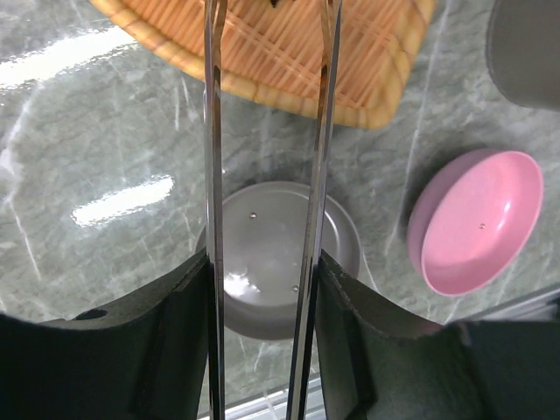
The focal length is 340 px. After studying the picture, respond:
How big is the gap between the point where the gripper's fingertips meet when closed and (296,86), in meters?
0.092

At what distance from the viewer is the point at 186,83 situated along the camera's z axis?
196mm

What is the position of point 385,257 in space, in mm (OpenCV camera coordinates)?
(86, 37, 275)

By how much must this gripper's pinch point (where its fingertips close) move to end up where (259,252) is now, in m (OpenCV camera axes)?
(-0.008, 0.011, 0.094)

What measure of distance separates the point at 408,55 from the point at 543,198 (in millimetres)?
196

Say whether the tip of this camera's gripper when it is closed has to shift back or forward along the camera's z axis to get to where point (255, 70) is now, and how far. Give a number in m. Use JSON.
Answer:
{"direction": "forward", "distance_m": 0.030}

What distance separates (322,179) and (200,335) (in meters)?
0.073

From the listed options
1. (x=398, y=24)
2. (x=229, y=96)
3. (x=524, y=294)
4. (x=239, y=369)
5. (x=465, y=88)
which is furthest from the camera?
(x=524, y=294)

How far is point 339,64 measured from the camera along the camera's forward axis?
7.16 inches

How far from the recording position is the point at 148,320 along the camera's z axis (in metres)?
0.070

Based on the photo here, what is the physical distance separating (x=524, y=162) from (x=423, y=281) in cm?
12.0

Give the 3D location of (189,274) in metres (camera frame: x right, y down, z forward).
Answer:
(-0.028, 0.019, 0.106)

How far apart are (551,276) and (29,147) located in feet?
1.412

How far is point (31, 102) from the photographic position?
7.36 inches

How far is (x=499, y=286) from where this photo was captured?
0.312 meters

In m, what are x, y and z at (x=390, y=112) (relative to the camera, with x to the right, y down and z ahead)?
(0.058, -0.052, 0.178)

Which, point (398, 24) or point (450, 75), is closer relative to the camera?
point (398, 24)

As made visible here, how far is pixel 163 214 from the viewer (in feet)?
0.747

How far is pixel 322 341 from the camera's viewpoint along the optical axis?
0.106 m

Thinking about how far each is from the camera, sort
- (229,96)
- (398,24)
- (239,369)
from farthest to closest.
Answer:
(239,369) > (229,96) > (398,24)

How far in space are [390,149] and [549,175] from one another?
143 millimetres

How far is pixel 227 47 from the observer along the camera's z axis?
17.7cm

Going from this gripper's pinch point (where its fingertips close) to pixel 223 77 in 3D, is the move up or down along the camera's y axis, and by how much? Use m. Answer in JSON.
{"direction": "up", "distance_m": 0.086}

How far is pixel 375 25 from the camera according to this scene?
0.583ft

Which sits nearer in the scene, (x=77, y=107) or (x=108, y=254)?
(x=77, y=107)

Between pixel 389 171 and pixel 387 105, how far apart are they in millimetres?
74
